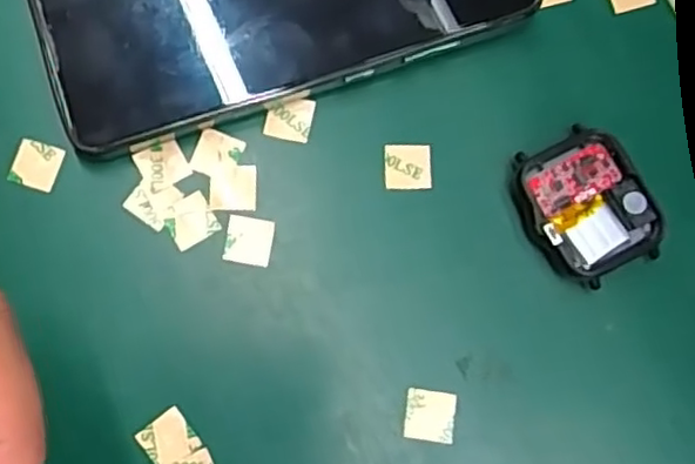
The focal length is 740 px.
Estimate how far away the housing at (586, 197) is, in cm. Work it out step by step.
Edge pixels: (521, 152), (593, 290)
True size ≈ 5.1 cm
Size in the image = √((593 − 521)² + (290 − 152)²) = 156 px
Distance = focal length × true size / size in the image = 740 × 5.1 / 156 = 24.2 cm
